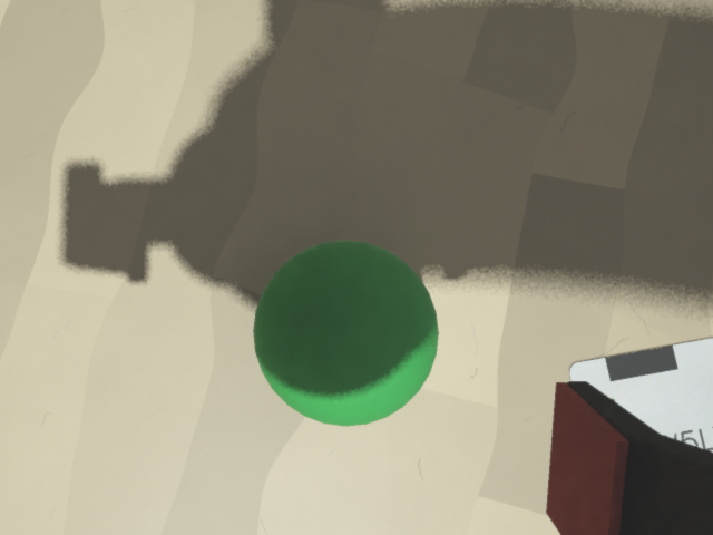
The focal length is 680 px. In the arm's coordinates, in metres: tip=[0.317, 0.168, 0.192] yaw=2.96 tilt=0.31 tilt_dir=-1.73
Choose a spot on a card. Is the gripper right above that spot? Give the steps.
Card: at (690, 391)
Going straight down, the gripper lands at: (281, 396)
Offset right in the image ≈ 0.130 m
Offset up in the image ≈ 0.000 m
Image right, in the arm's axes = (cos(yaw), sin(yaw)) = (cos(2.96), sin(2.96)) = (-0.984, 0.181)
Image up, in the arm's axes = (-sin(yaw), cos(yaw)) = (-0.181, -0.984)
Move = offset right · image right + offset up · image up = 0.130 · (-0.984, 0.181) + 0.000 · (-0.181, -0.984) = (-0.128, 0.024) m
Target = tip + move = (0.317, 0.168) + (-0.128, 0.024) = (0.189, 0.192) m
Distance to move = √((-0.128)² + 0.024²) = 0.130 m
Lined up (within 0.02 m)? 0.130 ≥ 0.02, so no
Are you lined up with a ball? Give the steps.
Ball: at (345, 332)
Going straight down, the gripper lands at: (281, 396)
Offset right in the image ≈ 0.017 m
Offset up in the image ≈ 0.019 m
Image right, in the arm's axes = (cos(yaw), sin(yaw)) = (cos(2.96), sin(2.96)) = (-0.984, 0.181)
Image up, in the arm's axes = (-sin(yaw), cos(yaw)) = (-0.181, -0.984)
Move = offset right · image right + offset up · image up = 0.017 · (-0.984, 0.181) + 0.019 · (-0.181, -0.984) = (-0.020, -0.016) m
Target = tip + move = (0.317, 0.168) + (-0.020, -0.016) = (0.297, 0.152) m
Distance to move = √((-0.020)² + (-0.016)²) = 0.026 m
Lined up (within 0.02 m)? 0.026 ≥ 0.02, so no
